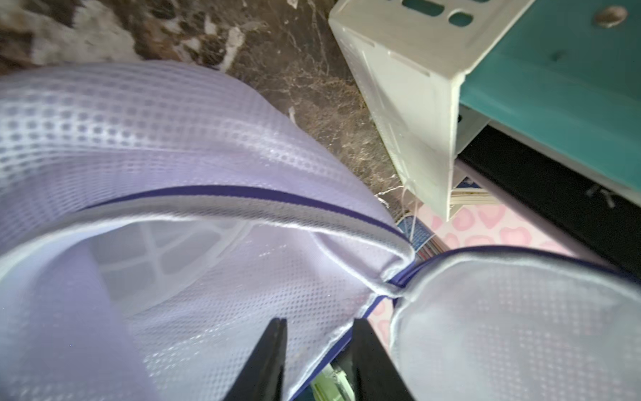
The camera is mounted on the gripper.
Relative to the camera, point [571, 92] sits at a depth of 0.09 metres.
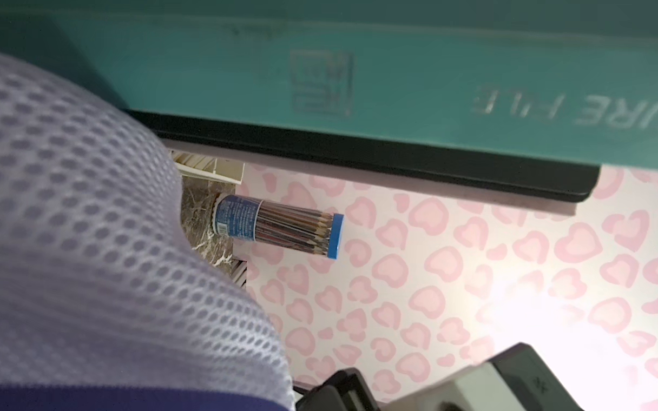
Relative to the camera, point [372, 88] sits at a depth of 0.07 metres.
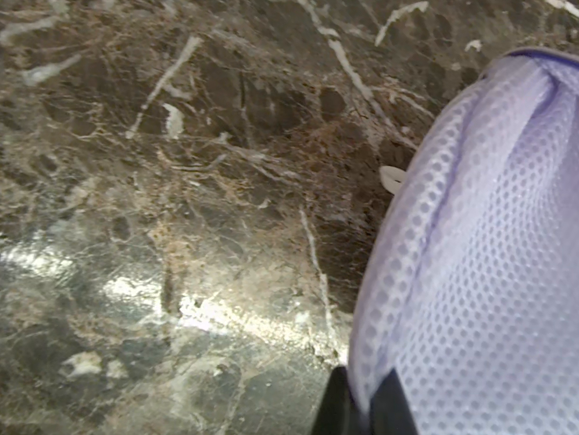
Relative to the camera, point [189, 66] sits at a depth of 0.19 metres.
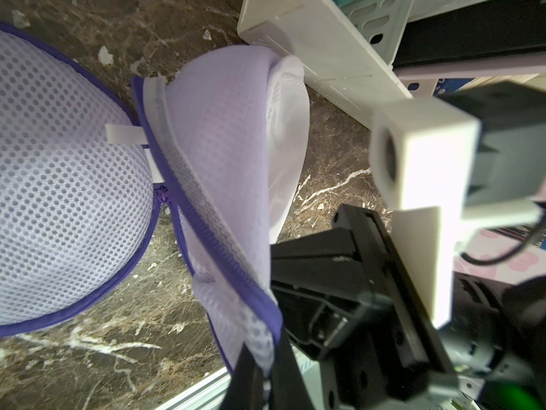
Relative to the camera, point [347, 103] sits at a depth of 0.26 metres.
